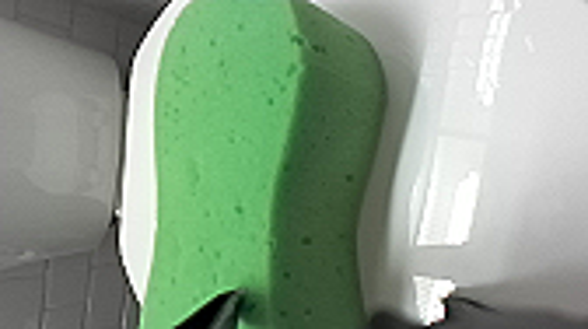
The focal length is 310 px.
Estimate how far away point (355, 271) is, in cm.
14.3
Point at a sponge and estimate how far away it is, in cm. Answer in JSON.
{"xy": [271, 99], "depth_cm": 11.4}
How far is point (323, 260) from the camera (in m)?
0.131
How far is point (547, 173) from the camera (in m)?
0.105
